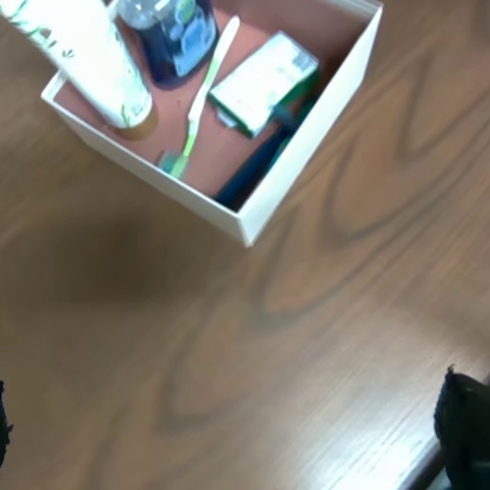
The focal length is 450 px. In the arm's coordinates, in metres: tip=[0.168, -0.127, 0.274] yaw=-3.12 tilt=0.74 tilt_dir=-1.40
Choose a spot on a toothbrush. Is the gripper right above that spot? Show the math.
Toothbrush: pixel (173, 157)
Spot straight below the gripper: (255, 375)
Offset right in the picture ≈ -0.074 m
Offset up in the picture ≈ 0.194 m
Picture right, in the arm's axes = (cos(yaw), sin(yaw)) = (cos(-3.12), sin(-3.12)) = (-1.000, -0.022)
Picture up, in the arm's axes = (-sin(yaw), cos(yaw)) = (0.022, -1.000)
Move = offset right · picture right + offset up · picture up = -0.074 · (-1.000, -0.022) + 0.194 · (0.022, -1.000) = (0.078, -0.192) m
New position = tip + move = (0.168, -0.127) + (0.078, -0.192) = (0.246, -0.319) m
Length of the move = √(0.078² + (-0.192)²) = 0.207 m
Lined up (within 0.02 m)? 0.207 ≥ 0.02, so no
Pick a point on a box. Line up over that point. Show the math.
Box: pixel (330, 17)
Spot straight below the gripper: (255, 375)
Offset right in the picture ≈ 0.066 m
Offset up in the picture ≈ 0.280 m
Picture right, in the arm's axes = (cos(yaw), sin(yaw)) = (cos(-3.12), sin(-3.12)) = (-1.000, -0.022)
Picture up, in the arm's axes = (-sin(yaw), cos(yaw)) = (0.022, -1.000)
Move = offset right · picture right + offset up · picture up = 0.066 · (-1.000, -0.022) + 0.280 · (0.022, -1.000) = (-0.060, -0.281) m
New position = tip + move = (0.168, -0.127) + (-0.060, -0.281) = (0.108, -0.408) m
Length of the move = √((-0.060)² + (-0.281)²) = 0.287 m
Already lined up (within 0.02 m)? 0.287 ≥ 0.02, so no
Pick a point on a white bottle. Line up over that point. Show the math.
White bottle: pixel (61, 17)
Spot straight below the gripper: (255, 375)
Offset right in the picture ≈ -0.112 m
Offset up in the picture ≈ 0.215 m
Picture right, in the arm's axes = (cos(yaw), sin(yaw)) = (cos(-3.12), sin(-3.12)) = (-1.000, -0.022)
Picture up, in the arm's axes = (-sin(yaw), cos(yaw)) = (0.022, -1.000)
Move = offset right · picture right + offset up · picture up = -0.112 · (-1.000, -0.022) + 0.215 · (0.022, -1.000) = (0.117, -0.213) m
New position = tip + move = (0.168, -0.127) + (0.117, -0.213) = (0.285, -0.340) m
Length of the move = √(0.117² + (-0.213)²) = 0.243 m
Already lined up (within 0.02 m)? 0.243 ≥ 0.02, so no
